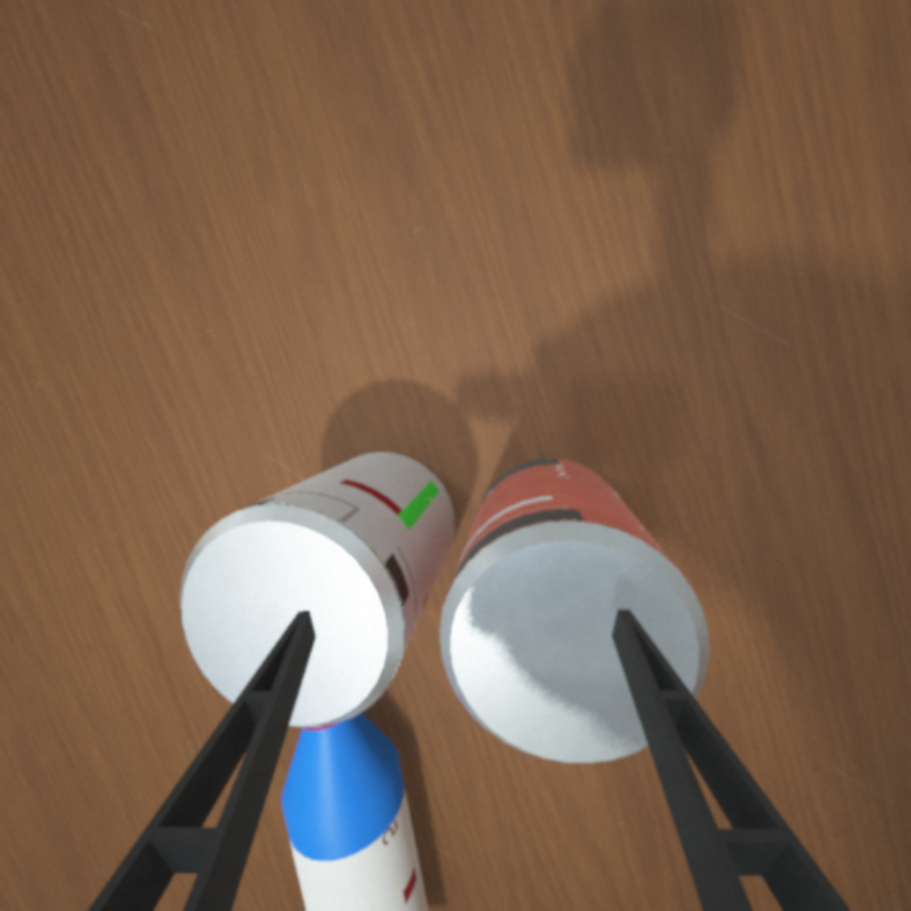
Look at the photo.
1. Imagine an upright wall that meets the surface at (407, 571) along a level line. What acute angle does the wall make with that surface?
Approx. 0°.
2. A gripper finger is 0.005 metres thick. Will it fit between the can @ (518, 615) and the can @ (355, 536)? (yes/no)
Yes.
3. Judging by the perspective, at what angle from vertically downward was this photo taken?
Approx. 13°.
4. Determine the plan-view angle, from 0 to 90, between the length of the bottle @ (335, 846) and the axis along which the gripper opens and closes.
Approx. 82°.
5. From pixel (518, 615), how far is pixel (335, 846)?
Approx. 0.178 metres.
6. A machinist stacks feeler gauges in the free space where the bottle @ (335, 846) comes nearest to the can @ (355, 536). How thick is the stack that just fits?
Approx. 0.042 metres.
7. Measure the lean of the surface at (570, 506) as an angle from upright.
Approx. 0°.
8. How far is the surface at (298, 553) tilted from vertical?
Approx. 90°.
